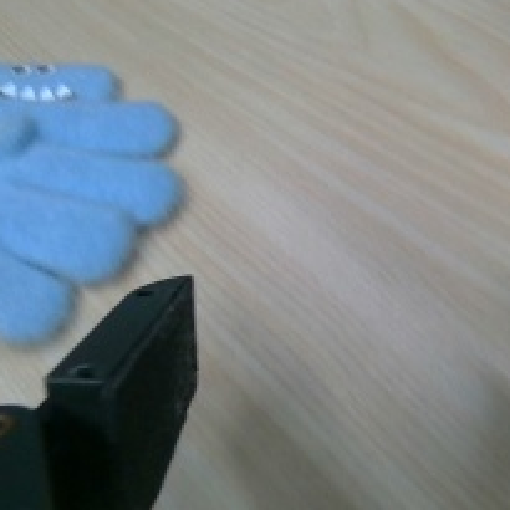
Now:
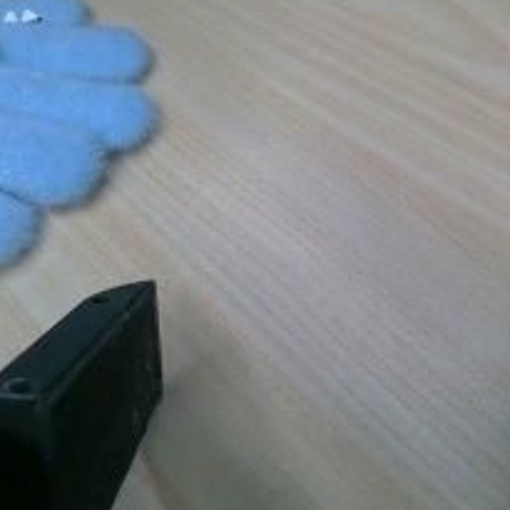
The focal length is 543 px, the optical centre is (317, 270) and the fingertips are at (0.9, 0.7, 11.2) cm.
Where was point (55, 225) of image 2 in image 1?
[90, 300]
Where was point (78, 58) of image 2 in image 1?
[110, 135]
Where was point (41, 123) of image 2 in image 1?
[76, 201]
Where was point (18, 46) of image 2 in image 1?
[55, 124]
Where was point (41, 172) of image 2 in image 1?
[76, 251]
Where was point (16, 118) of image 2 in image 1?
[53, 197]
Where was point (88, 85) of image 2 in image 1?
[119, 163]
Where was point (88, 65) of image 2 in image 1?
[119, 142]
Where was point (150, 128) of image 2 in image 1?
[177, 203]
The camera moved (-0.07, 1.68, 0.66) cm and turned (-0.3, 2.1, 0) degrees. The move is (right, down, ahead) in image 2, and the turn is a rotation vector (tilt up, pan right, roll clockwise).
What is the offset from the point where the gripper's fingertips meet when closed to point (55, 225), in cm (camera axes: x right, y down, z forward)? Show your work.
In image 1: (90, 300)
Lens distortion: small
Without the rotation = (90, 300) rotated by (0.3, -2.1, 0) degrees = (66, 298)
Shift in y = 298 - 225 = 73 px
Pixels from centre = 298 - 270 = 28 px
Depth = (focal length · move down - pixels from centre · move ahead) / shift = (543 · 1.68 - 28 · 0.66) / 73 = (912.24 - 18.48) / 73 = 893.76 / 73 = 12.2 cm
Right of the camera = (x - centre x) · depth / focal length = (55 - 317) · 12.2 / 543 = -5.9 cm
Down from the camera = (y - centre y) · depth / focal length = (225 - 270) · 12.2 / 543 = -1.0 cm
Offset = (right, down, depth) - fingertips = (-5.9, -1.0, 12.2) - (0.9, 0.7, 11.2) = (-6.8, -1.7, 1.0) cm
Is that point where the fingertips would close? no
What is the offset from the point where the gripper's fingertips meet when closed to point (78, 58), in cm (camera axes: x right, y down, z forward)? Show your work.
In image 1: (110, 135)
Lens distortion: small
Without the rotation = (110, 135) rotated by (0.3, -2.1, 0) degrees = (87, 130)
Shift in y = 130 - 58 = 72 px
Pixels from centre = 130 - 270 = -140 px
Depth = (focal length · move down - pixels from centre · move ahead) / shift = (543 · 1.68 - (-140) · 0.66) / 72 = (912.24 - (-92.4)) / 72 = 1004.64 / 72 = 14.0 cm
Right of the camera = (x - centre x) · depth / focal length = (78 - 317) · 14.0 / 543 = -6.2 cm
Down from the camera = (y - centre y) · depth / focal length = (58 - 270) · 14.0 / 543 = -5.5 cm
Offset = (right, down, depth) - fingertips = (-6.2, -5.5, 14.0) - (0.9, 0.7, 11.2) = (-7.1, -6.2, 2.8) cm
Is that point where the fingertips would close? no
